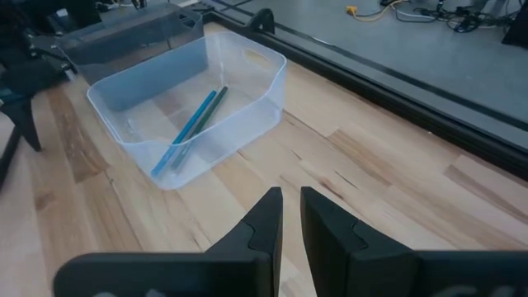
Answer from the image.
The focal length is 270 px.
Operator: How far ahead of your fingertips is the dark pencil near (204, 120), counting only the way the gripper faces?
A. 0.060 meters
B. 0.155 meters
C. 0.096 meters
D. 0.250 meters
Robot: D. 0.250 meters
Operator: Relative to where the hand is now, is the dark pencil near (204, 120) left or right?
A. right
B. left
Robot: B. left
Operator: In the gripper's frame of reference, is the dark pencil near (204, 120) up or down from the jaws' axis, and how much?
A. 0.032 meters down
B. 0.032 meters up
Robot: A. 0.032 meters down
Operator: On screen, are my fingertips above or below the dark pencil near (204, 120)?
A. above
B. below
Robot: B. below
